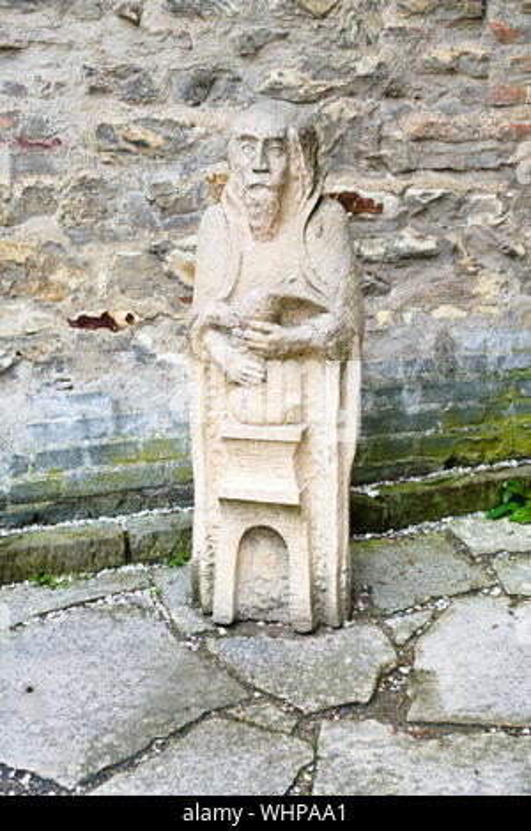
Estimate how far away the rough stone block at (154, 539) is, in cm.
385.0
